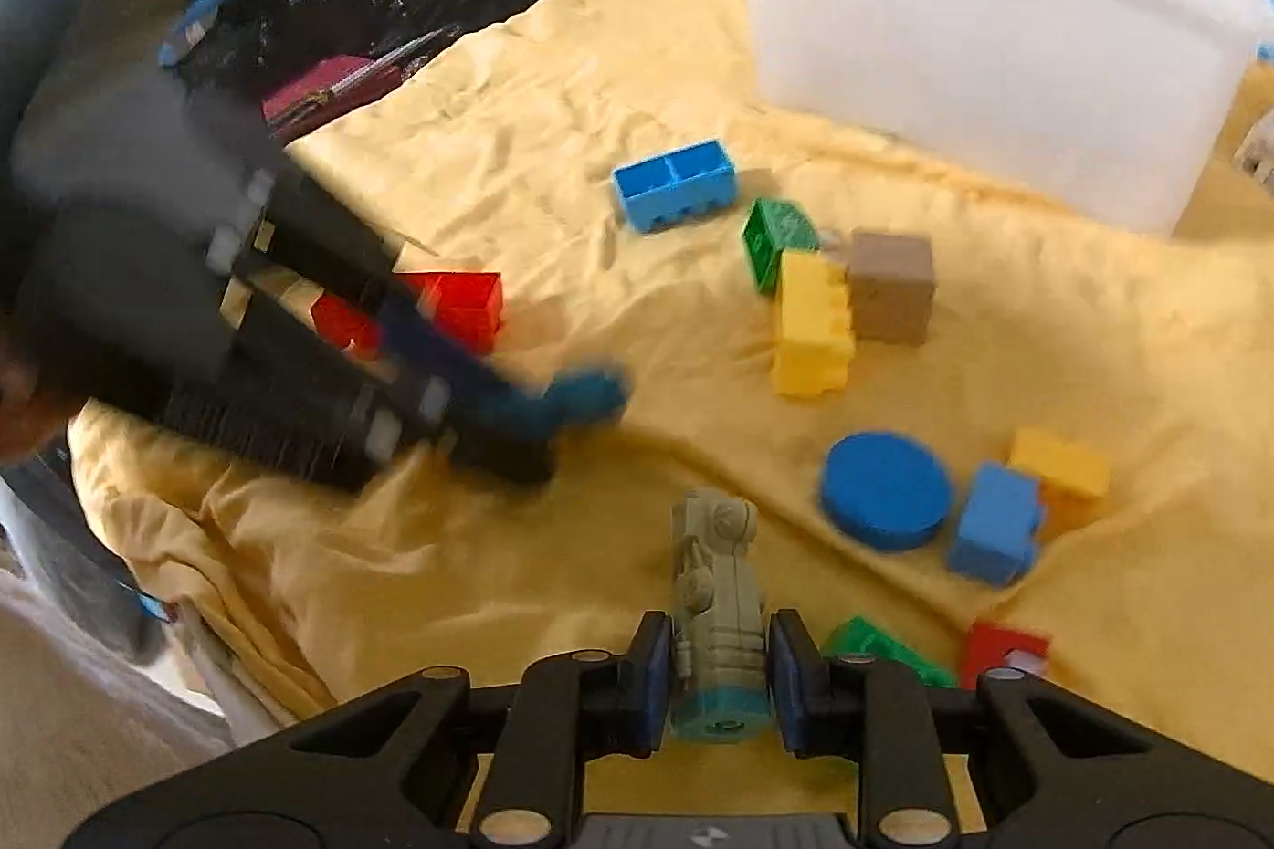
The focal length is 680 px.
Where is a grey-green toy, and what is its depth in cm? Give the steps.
Position in the image: (715, 605)
Edge pixels: (721, 493), (721, 740)
Size in pixels = 740 - 493 = 247 px
Physical size ≈ 5.3 cm
Distance from the camera = focal length × physical size / size in pixels = 680 × 5.3 / 247 = 14.6 cm
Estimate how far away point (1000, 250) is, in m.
0.253
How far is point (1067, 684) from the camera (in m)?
0.161
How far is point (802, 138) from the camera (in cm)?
30.6
